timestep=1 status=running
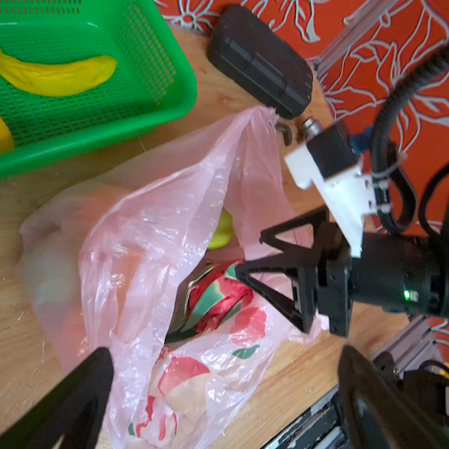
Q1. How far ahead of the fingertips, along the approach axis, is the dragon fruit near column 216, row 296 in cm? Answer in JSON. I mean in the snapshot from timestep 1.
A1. {"answer_cm": 17.7}

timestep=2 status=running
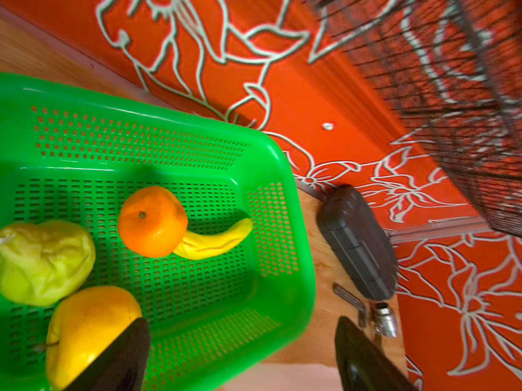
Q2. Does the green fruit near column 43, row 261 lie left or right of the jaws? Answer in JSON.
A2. {"answer": "left"}

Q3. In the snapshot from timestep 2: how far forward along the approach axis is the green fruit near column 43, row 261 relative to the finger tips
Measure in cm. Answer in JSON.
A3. {"answer_cm": 7.8}

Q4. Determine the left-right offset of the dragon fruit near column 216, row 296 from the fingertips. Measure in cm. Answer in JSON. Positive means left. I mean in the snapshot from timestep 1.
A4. {"left_cm": 0.6}

